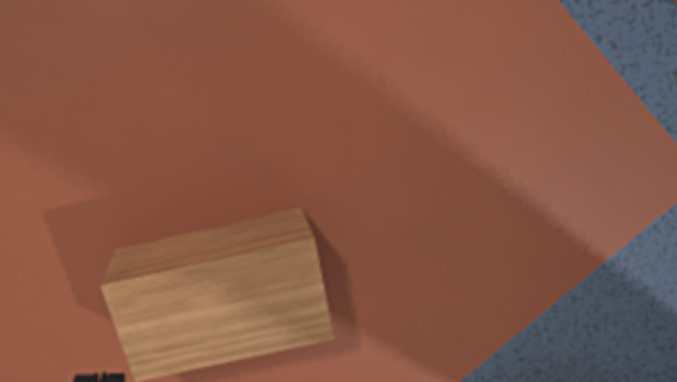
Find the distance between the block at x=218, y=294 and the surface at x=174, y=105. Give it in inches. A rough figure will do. 3 inches
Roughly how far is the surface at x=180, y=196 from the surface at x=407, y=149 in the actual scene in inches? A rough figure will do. 3 inches
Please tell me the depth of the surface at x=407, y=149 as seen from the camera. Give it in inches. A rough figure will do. 9 inches
